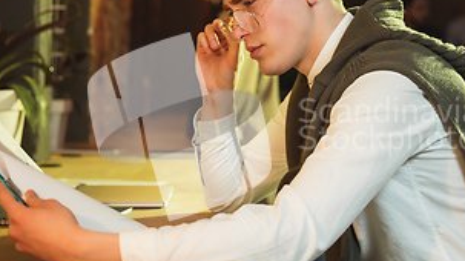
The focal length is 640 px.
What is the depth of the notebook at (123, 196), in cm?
135.5
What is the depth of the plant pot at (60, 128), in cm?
243.6
